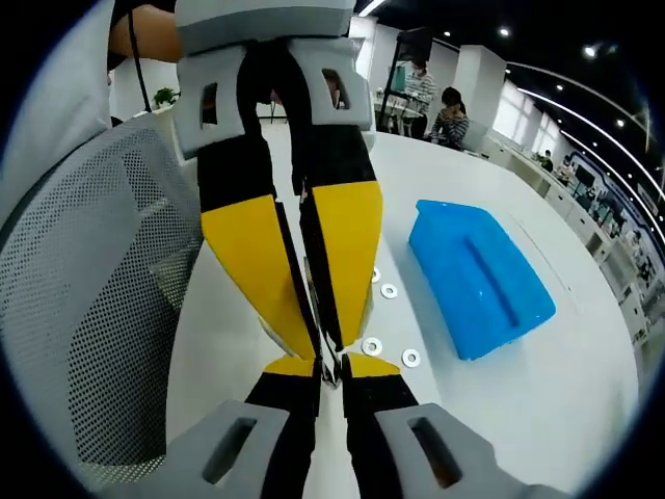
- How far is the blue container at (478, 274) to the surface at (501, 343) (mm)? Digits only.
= 131
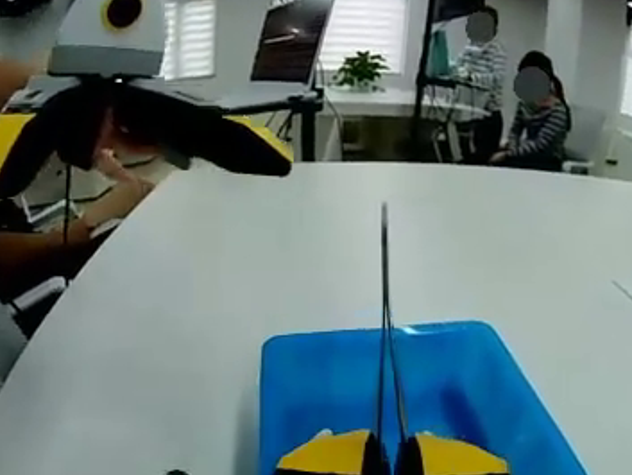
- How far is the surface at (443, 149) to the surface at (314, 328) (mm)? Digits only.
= 2154
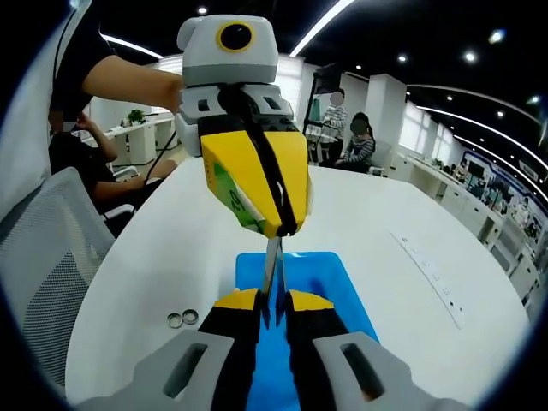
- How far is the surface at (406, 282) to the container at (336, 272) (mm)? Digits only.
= 164
